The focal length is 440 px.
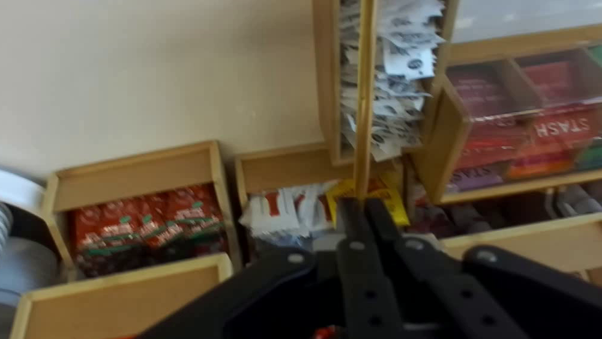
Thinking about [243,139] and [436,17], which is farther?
[243,139]

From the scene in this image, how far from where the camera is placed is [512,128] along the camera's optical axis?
387 millimetres

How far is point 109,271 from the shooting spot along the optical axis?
16.27 inches

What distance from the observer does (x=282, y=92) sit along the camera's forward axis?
405 millimetres

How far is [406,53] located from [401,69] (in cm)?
1.1

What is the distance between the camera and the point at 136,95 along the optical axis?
379 millimetres

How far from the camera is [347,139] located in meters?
0.386

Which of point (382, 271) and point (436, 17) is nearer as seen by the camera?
point (382, 271)

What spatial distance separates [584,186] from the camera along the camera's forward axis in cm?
48.9

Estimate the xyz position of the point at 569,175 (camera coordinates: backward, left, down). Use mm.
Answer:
(-445, -264, 6)

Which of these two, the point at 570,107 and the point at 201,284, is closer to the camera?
the point at 201,284

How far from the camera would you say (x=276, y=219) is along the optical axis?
0.414 m

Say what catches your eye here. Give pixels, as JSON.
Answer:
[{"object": "chopstick", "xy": [368, 66]}]

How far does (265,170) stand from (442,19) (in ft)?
0.719

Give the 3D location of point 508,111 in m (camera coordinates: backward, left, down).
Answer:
(-0.369, -0.170, -0.048)

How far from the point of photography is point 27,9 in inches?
12.02

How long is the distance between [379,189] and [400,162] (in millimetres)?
34

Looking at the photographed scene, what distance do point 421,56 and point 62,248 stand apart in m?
0.365
